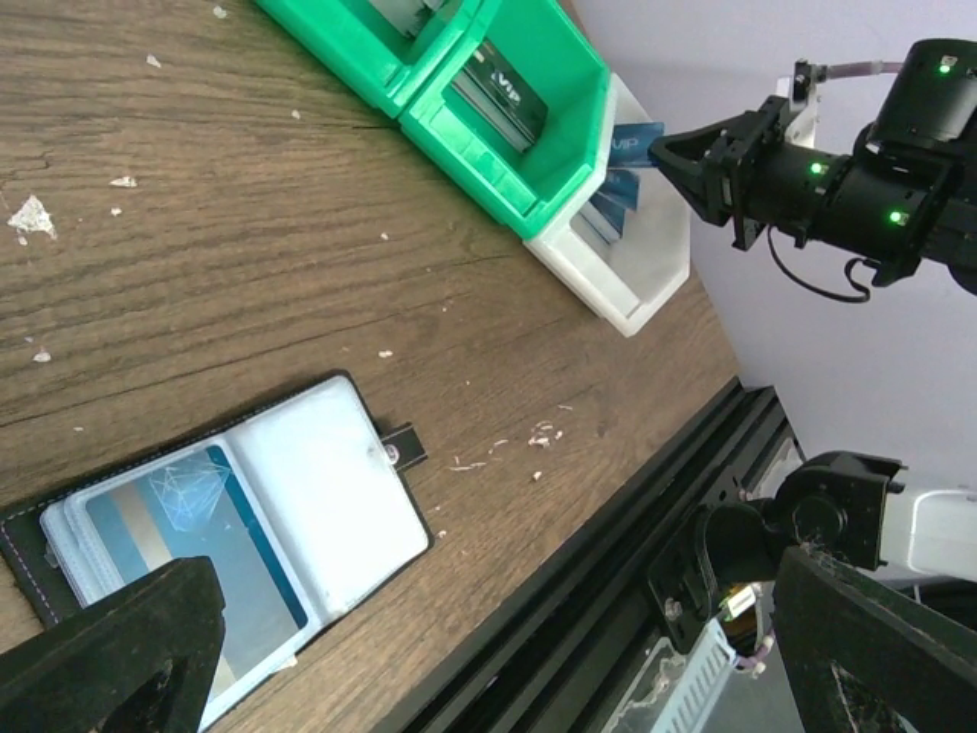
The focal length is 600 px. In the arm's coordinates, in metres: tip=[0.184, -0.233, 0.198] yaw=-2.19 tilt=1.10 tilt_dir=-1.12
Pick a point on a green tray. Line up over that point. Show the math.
Green tray: pixel (521, 187)
Where the gripper would land: (150, 637)
Offset right in the image ≈ 0.154 m
Offset up in the image ≈ 0.282 m
Image right, in the arm's axes = (cos(yaw), sin(yaw)) = (cos(-2.19), sin(-2.19)) = (-0.580, -0.814)
Image up, in the arm's axes = (-sin(yaw), cos(yaw)) = (0.814, -0.580)
Move = offset right × image right + offset up × image up = 0.154 × (-0.580, -0.814) + 0.282 × (0.814, -0.580) = (0.140, -0.289) m
New position = tip + move = (0.184, -0.233) + (0.140, -0.289) = (0.324, -0.522) m
Distance to move = √(0.140² + (-0.289)²) = 0.321 m
Lined up before moving (within 0.02 m)? 0.321 ≥ 0.02, so no
